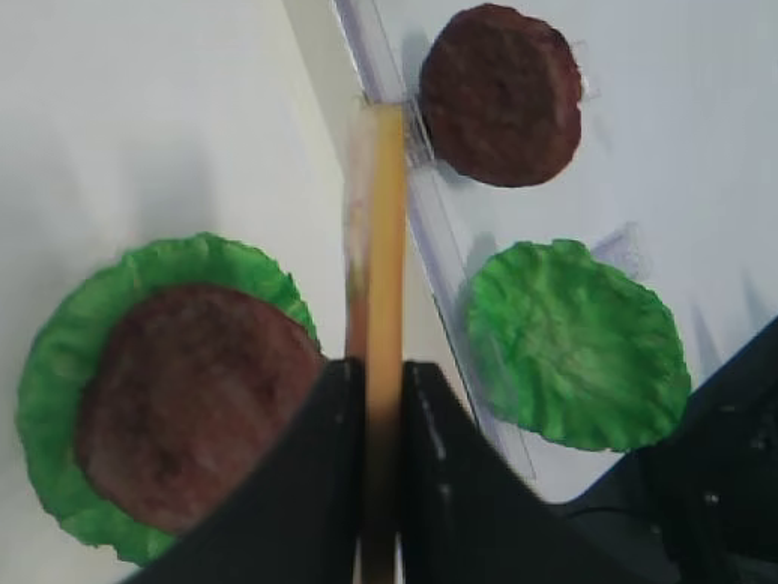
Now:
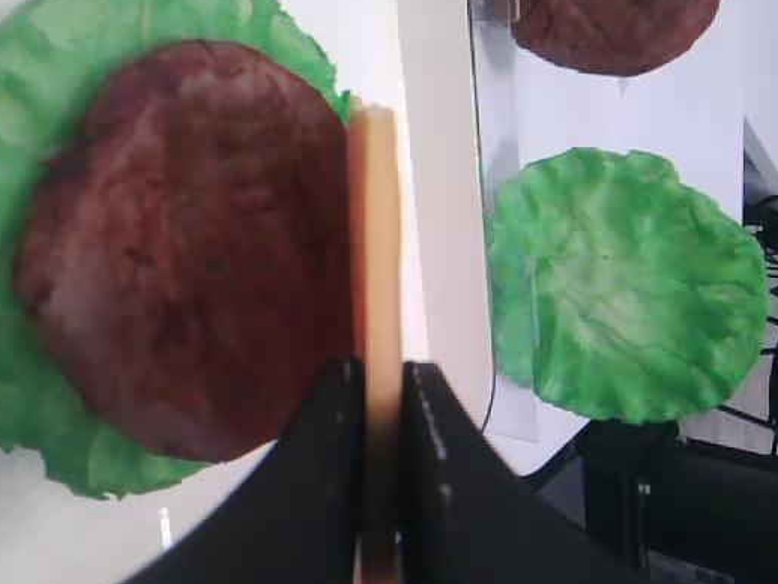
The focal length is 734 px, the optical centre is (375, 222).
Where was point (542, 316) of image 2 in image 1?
[530, 373]
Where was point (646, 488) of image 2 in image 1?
[714, 498]
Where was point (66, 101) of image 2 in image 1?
[93, 344]
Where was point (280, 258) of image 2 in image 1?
[237, 406]
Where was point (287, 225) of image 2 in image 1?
[239, 384]
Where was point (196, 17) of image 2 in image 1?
[170, 267]
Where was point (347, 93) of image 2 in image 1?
[288, 273]
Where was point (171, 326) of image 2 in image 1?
[167, 465]
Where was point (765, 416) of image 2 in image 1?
out of view
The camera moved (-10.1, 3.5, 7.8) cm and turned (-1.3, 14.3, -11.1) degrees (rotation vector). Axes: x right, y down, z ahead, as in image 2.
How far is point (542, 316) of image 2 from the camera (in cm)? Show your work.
In image 1: (530, 373)
Lens distortion: small
Without the rotation = (530, 373) rotated by (1.3, -14.3, 11.1) degrees = (316, 362)
Disparity in x = 316 - 542 = -226 px
Pixels from centre = 316 - 375 = -59 px
Depth = (focal length · move right - pixels from centre · move ahead) / disparity = (734 · (-10.1) - (-59) · 7.8) / (-226) = (-7413.4 - (-460.2)) / (-226) = -6953.2 / (-226) = 30.8 cm
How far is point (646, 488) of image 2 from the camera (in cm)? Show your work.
In image 1: (714, 498)
Lens distortion: small
Without the rotation = (714, 498) rotated by (1.3, -14.3, 11.1) degrees = (458, 500)
Disparity in x = 458 - 646 = -188 px
Pixels from centre = 458 - 375 = 83 px
Depth = (focal length · move right - pixels from centre · move ahead) / disparity = (734 · (-10.1) - 83 · 7.8) / (-188) = (-7413.4 - 647.4) / (-188) = -8060.8 / (-188) = 42.9 cm
